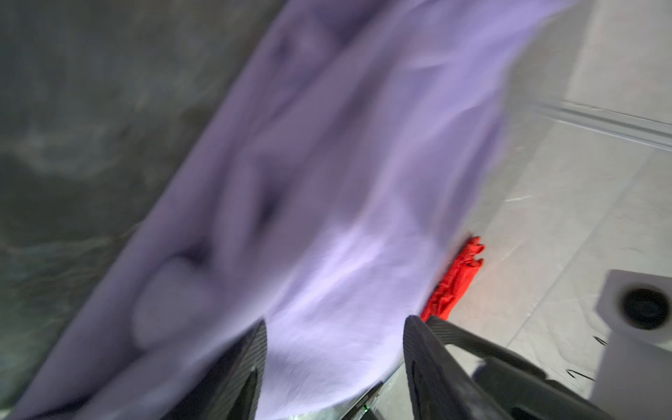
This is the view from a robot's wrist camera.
Query: Need depth of the point at (189, 38) from the camera. Use inches. Format: JSON
Result: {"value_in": 2.0}
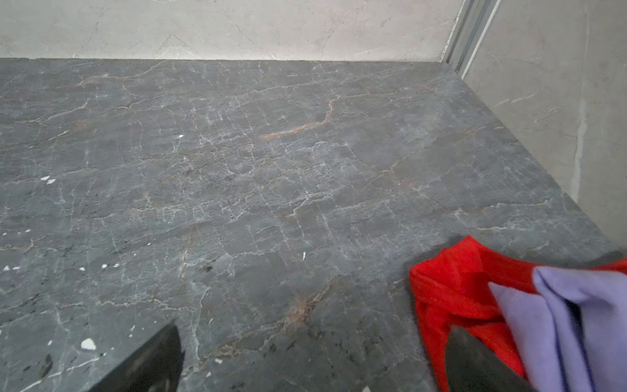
Query: Need depth of the point at (43, 365) from the camera. Use inches. Format: JSON
Result: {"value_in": 5.9}
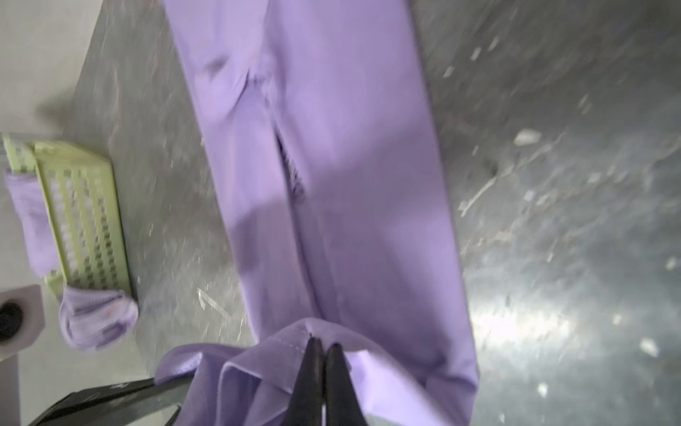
Query: Need depth of the point at (146, 23) from the camera. Use inches. Format: JSON
Result: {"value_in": 10.3}
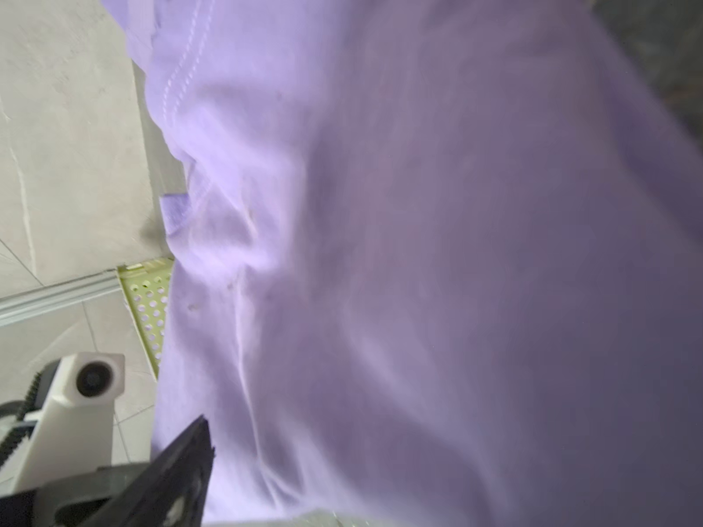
Query: Need depth of the point at (253, 59) from the camera. Use inches. Format: JSON
Result: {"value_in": 3.3}
